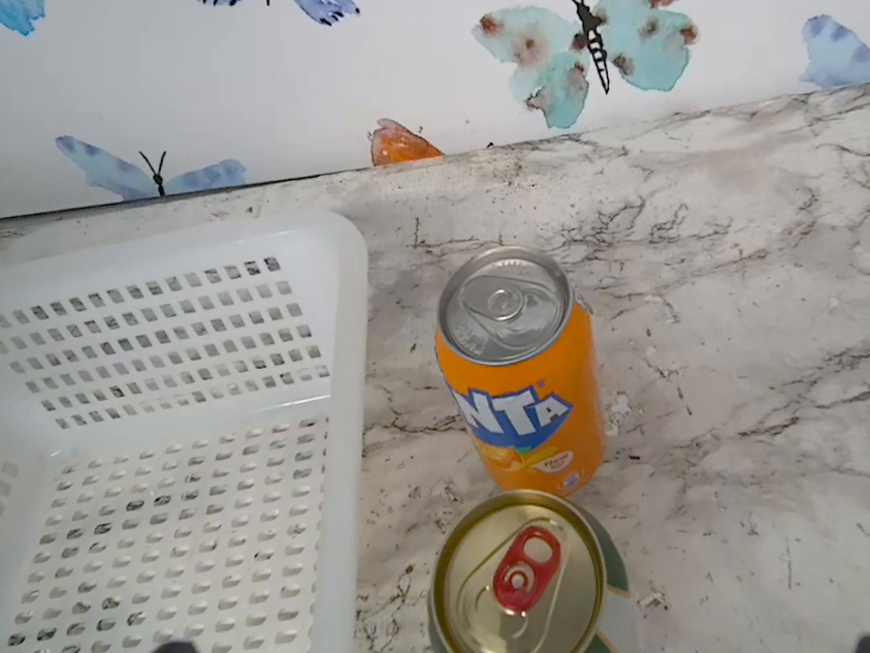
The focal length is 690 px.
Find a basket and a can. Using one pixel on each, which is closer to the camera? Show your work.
Basket: at (91, 487), depth ≈ 38.7 cm
Can: at (532, 586), depth ≈ 20.9 cm
Comparison: 20.9 < 38.7
Answer: can
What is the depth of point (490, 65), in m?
0.477
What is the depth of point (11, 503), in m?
0.371
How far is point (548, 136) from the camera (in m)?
0.509
